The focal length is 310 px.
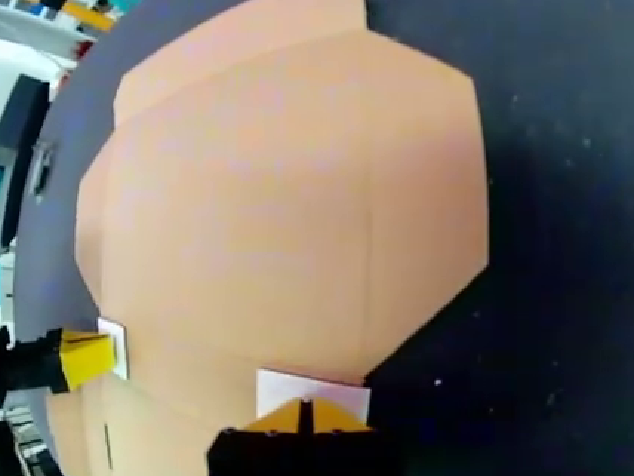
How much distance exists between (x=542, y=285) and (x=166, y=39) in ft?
0.94

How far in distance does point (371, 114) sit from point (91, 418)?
286mm

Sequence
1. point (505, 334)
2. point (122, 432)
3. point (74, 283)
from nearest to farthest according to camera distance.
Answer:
1. point (505, 334)
2. point (122, 432)
3. point (74, 283)

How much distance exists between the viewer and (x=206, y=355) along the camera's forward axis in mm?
120

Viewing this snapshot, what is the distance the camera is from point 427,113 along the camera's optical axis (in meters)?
0.09

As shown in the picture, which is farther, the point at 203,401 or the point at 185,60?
the point at 185,60

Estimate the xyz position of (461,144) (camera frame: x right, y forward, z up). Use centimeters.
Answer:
(4.6, 8.8, 3.1)

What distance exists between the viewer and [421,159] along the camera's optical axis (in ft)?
0.31

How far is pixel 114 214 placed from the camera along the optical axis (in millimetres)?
172

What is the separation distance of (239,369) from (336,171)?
0.08 meters

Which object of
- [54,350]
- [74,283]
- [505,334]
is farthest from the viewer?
[74,283]

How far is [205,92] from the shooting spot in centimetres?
14.8

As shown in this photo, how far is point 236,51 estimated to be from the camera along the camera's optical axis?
5.61 inches

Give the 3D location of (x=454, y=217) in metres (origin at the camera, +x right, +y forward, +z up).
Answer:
(0.041, 0.087, 0.007)

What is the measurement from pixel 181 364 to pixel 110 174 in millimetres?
148

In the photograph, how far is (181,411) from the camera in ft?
0.41

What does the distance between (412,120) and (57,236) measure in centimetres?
34.3

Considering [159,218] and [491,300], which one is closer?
[491,300]

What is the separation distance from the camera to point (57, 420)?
16.5cm

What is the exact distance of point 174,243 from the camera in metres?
0.14

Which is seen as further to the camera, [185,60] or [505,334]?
[185,60]

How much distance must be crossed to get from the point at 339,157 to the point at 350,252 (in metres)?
0.03

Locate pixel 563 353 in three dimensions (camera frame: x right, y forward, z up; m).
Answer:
(0.073, 0.065, -0.030)
